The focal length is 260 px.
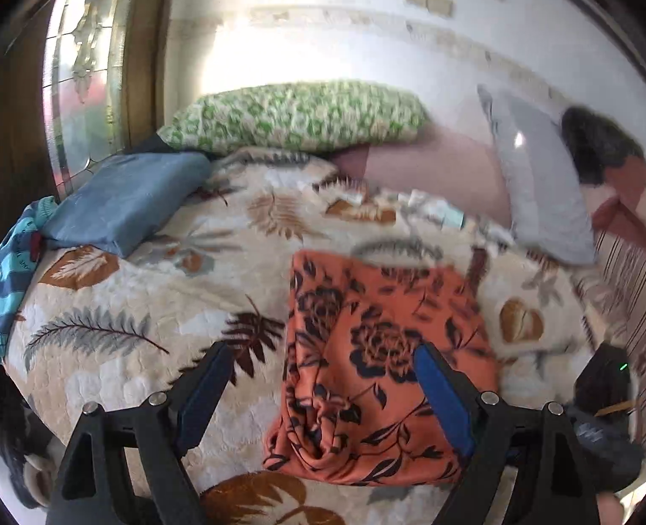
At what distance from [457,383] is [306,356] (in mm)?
146

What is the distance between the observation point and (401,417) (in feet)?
0.622

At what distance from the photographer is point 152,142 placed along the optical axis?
1.665 feet

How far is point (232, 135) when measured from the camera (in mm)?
559

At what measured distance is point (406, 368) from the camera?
0.221 metres

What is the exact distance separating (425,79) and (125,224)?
0.964m

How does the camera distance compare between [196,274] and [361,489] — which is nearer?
[361,489]

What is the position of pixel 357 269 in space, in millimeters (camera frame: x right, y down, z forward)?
(41, 9, 309)

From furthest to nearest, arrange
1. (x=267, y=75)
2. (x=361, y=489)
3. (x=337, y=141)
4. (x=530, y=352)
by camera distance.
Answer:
(x=267, y=75), (x=337, y=141), (x=530, y=352), (x=361, y=489)

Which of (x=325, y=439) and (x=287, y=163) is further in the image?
(x=287, y=163)

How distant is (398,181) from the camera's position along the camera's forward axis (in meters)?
0.636

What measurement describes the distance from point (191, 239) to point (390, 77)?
0.841m

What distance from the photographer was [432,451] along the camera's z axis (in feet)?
0.544

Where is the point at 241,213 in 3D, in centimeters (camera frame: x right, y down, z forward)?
(-14.7, -9.0, 45.1)

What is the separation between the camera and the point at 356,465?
0.155 meters

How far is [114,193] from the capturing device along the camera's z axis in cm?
35.2

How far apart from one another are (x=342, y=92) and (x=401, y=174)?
266 mm

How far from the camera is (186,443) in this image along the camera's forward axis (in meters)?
0.058

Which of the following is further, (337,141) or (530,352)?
(337,141)

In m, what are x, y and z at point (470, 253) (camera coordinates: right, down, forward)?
(0.318, -0.022, 0.498)

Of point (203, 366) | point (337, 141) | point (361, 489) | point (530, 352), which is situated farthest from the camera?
point (337, 141)

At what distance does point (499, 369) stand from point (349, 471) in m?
0.264

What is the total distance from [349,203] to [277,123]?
0.256 meters
